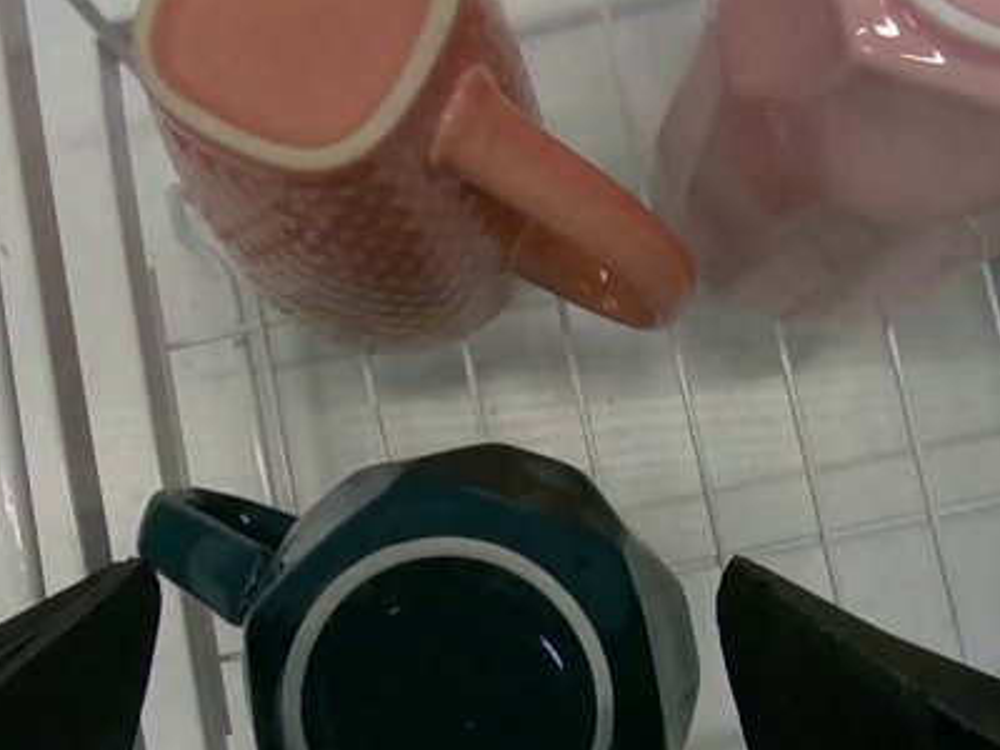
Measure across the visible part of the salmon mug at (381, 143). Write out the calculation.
True size ≈ 6.6 cm
Opposite edges: (231, 255), (514, 45)
Size in pixels = √((514 - 231)² + (255 - 45)²) = 352 px
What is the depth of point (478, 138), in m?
0.16
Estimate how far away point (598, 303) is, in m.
0.22
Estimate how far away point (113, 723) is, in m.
0.13
